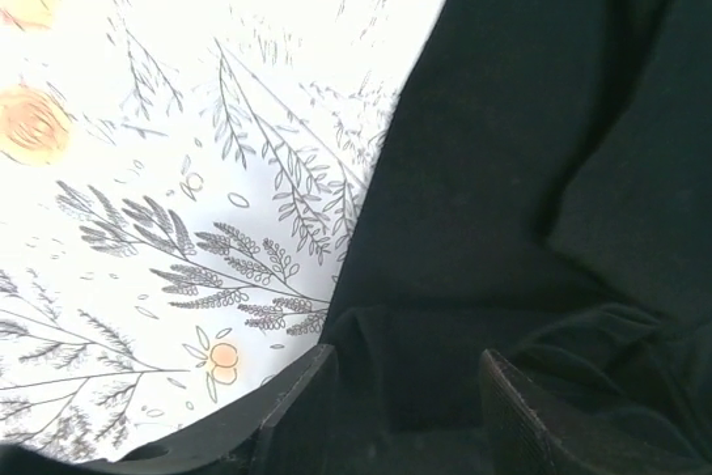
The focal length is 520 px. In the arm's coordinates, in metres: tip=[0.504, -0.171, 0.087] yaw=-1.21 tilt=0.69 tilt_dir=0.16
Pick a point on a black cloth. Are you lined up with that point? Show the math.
Black cloth: pixel (604, 143)
Where the gripper would land if it went straight down: (384, 320)
Error right in the image ≈ 0.083 m
Error up in the image ≈ 0.067 m
Image right, in the arm's axes = (cos(yaw), sin(yaw)) = (cos(-1.21), sin(-1.21)) = (0.353, -0.936)
Image up, in the arm's axes = (-sin(yaw), cos(yaw)) = (0.936, 0.353)
Move = error right · image right + error up · image up = 0.083 · (0.353, -0.936) + 0.067 · (0.936, 0.353) = (0.092, -0.054) m
Target = tip + move = (0.504, -0.171) + (0.092, -0.054) = (0.596, -0.225) m
Distance to move = √(0.092² + (-0.054)²) = 0.107 m
Lined up (within 0.02 m)? 0.107 ≥ 0.02, so no
